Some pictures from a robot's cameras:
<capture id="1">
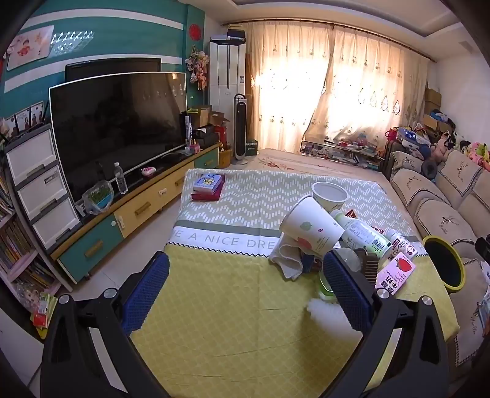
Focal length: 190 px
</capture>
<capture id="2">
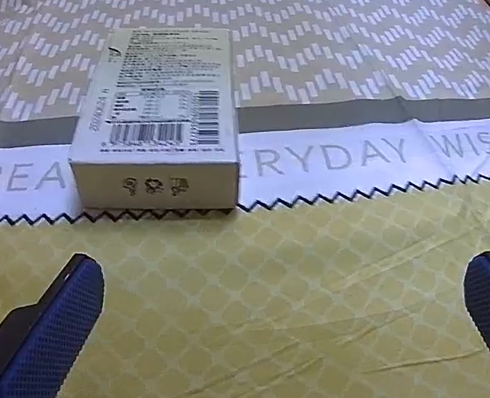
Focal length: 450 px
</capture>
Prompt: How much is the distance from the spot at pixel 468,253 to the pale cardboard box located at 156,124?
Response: About 0.159 metres

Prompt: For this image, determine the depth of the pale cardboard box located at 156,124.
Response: About 0.197 metres

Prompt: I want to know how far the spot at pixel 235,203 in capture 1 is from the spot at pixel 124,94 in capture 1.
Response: About 1.444 metres

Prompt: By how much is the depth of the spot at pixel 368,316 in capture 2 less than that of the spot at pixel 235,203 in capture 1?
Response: 0.283 metres

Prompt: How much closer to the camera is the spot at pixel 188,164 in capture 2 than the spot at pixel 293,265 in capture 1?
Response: 0.102 metres

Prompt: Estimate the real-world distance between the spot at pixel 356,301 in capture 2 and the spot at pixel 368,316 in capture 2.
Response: About 0.008 metres

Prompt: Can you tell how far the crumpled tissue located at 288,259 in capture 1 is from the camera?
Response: About 0.291 metres

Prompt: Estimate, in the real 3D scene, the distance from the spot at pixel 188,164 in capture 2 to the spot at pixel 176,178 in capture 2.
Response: About 0.009 metres

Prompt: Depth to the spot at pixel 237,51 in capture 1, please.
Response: About 1.995 metres

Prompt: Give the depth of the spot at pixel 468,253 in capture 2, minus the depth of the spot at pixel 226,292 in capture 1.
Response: -0.062 metres

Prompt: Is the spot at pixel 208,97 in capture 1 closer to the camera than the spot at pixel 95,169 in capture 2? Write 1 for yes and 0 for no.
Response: 0

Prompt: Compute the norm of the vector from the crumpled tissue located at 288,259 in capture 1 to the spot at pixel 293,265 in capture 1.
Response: About 0.015 metres

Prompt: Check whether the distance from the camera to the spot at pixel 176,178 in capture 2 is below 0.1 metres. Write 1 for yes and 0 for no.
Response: 0

